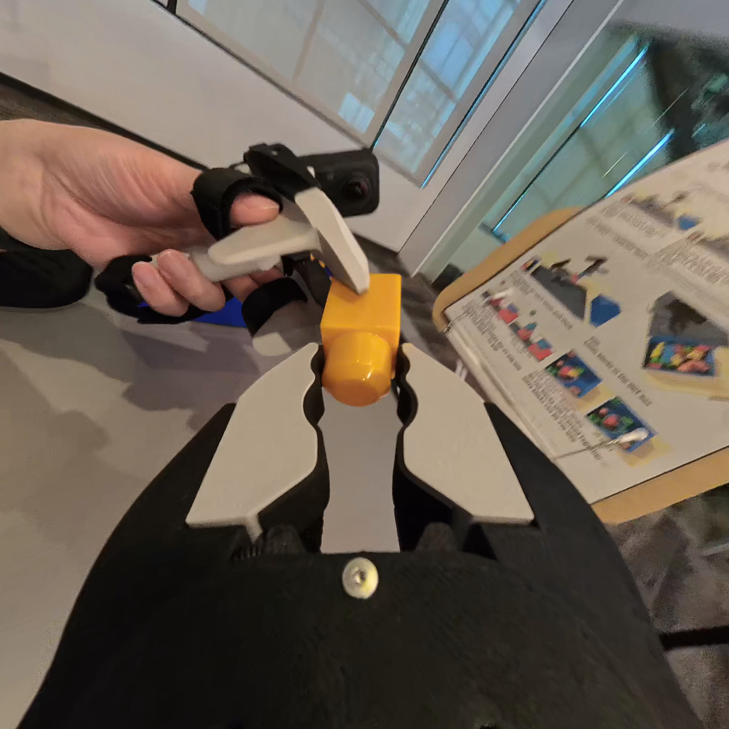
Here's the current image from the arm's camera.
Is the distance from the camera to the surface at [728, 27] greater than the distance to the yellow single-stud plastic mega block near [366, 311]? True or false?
true
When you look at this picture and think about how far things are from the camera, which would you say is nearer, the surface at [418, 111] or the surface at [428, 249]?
surface at [418, 111]
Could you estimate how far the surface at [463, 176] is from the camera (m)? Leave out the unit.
3.1
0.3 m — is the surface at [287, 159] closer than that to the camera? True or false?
true
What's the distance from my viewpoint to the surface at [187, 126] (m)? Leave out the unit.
2.2
